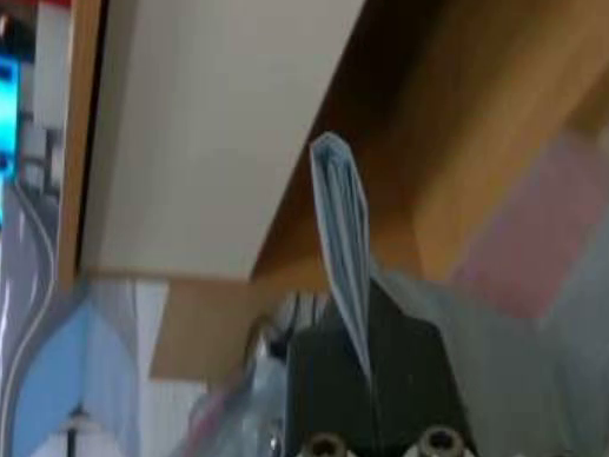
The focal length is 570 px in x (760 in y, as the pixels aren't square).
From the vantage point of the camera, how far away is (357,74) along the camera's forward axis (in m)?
0.756

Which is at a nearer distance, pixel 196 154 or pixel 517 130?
pixel 196 154

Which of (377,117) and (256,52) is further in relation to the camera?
(377,117)

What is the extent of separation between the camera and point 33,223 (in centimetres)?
510.7

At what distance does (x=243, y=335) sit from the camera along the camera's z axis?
4.040 feet

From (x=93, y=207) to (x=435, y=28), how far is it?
403mm

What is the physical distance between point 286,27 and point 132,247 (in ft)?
0.654

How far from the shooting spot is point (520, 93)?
0.531m

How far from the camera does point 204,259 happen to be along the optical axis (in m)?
0.520

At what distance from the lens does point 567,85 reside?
0.483 metres

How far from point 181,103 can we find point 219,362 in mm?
921

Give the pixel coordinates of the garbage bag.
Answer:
(344, 246)

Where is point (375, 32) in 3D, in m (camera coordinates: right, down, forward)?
(0.093, -0.193, 0.764)

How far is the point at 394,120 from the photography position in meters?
0.713

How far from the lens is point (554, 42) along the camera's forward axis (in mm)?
499

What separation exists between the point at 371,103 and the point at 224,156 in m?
0.335

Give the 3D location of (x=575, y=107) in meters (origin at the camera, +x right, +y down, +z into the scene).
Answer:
(0.226, -0.075, 0.478)
